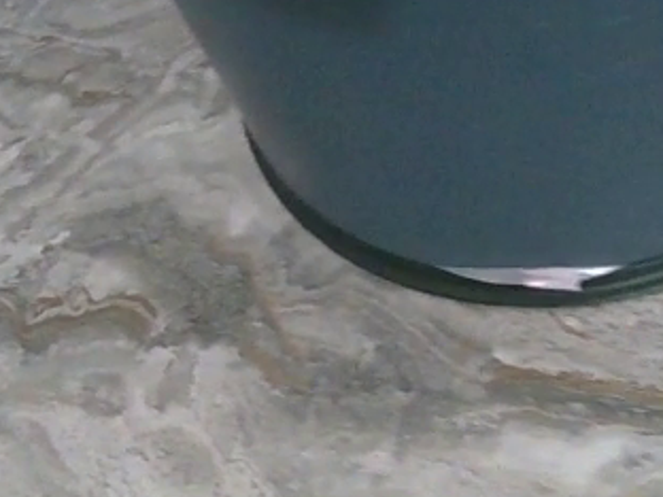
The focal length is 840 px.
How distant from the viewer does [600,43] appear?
0.527 feet

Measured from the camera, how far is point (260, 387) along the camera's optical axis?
266 mm

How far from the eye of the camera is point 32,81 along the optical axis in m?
0.37

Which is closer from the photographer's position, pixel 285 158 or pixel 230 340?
pixel 285 158

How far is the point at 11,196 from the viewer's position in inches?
13.30

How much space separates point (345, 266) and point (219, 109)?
0.09 metres

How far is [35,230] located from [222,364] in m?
0.10

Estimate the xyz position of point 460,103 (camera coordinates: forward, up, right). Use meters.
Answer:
(0.182, 0.032, 0.028)

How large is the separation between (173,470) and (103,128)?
14.8cm

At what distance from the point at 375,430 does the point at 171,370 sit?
0.07 m

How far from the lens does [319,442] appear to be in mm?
251

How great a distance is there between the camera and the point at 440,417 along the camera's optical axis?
24.4cm

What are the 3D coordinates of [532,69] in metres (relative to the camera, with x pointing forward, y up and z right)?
(0.168, 0.037, 0.041)

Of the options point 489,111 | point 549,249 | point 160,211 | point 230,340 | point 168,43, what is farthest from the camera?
point 168,43

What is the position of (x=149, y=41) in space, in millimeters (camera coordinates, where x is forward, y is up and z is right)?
(357, 88, -77)

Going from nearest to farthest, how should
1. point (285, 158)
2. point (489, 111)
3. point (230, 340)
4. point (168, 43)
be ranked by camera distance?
point (489, 111), point (285, 158), point (230, 340), point (168, 43)

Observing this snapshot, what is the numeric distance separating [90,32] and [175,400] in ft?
0.60

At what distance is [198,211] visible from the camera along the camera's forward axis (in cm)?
30.6

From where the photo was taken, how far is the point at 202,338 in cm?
28.0

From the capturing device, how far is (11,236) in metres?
0.33

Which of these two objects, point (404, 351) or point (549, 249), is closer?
point (549, 249)

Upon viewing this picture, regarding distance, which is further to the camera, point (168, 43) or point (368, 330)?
point (168, 43)

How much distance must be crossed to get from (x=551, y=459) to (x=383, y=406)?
51mm
